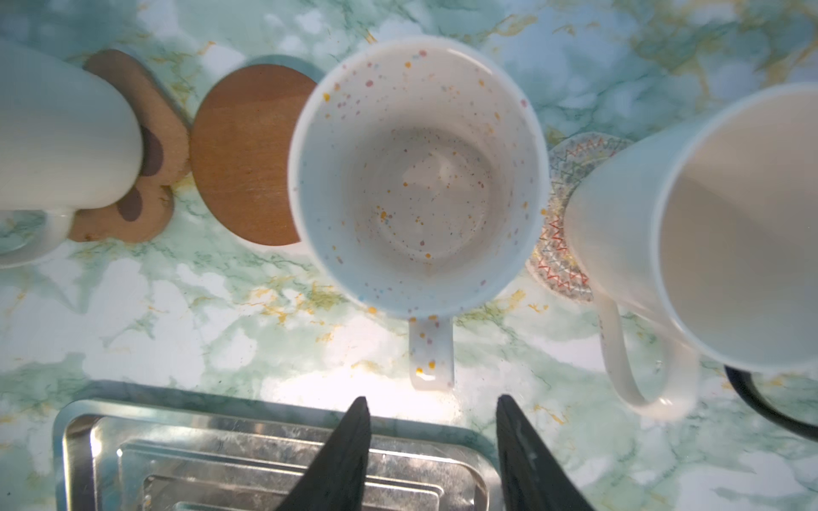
Under 0.44 meters from my fingertips to the grey woven round coaster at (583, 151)? Yes
hand lined up w/ the speckled mug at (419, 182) to within 0.019 meters? No
How far away along the pointing direction is the tray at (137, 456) from the gripper fingertips? Give it in m. To be level with the tray, the gripper must still advance 0.071 meters.
Which side would I find the tray on relative to my fingers, left or right? Compared with the jaws, the tray is off to the left.
Would the speckled mug remain out ahead of the end effector after it moves 0.07 meters forward? Yes
Homework: in the wrist camera image, how far above or below the gripper axis is the tray? Give it in m. To line the gripper up with the tray in its own frame, it must move 0.152 meters down.
